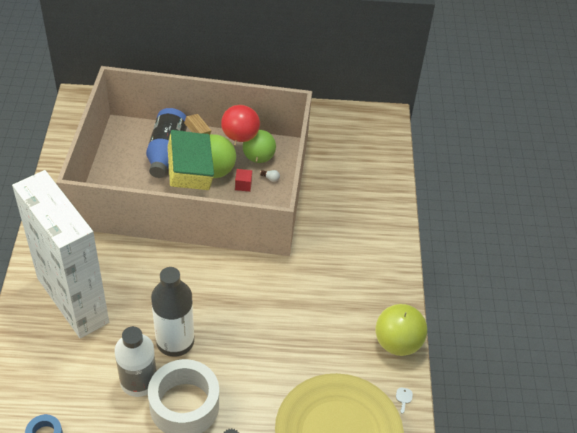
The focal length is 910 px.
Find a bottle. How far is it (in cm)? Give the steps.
Position in the image: (172, 314)
Endpoints: (153, 313), (192, 310)
Apparent size = √((192 − 153)² + (313 − 310)²) = 39 px
Real size ≈ 6.0 cm
Depth = focal length × real size ÷ apparent size = 910 × 6.0 ÷ 39 = 140.0 cm
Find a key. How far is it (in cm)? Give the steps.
Position in the image: (404, 397)
Endpoints: (404, 388), (404, 411)
Apparent size = 411 − 388 = 23 px
Real size ≈ 3.7 cm
Depth = focal length × real size ÷ apparent size = 910 × 3.7 ÷ 23 = 146.4 cm
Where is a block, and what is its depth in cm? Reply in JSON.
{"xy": [197, 124], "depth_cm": 165.7}
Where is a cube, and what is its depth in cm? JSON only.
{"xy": [243, 180], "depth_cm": 167.2}
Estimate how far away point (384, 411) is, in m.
1.404
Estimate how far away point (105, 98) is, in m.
1.754
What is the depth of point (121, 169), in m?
1.712
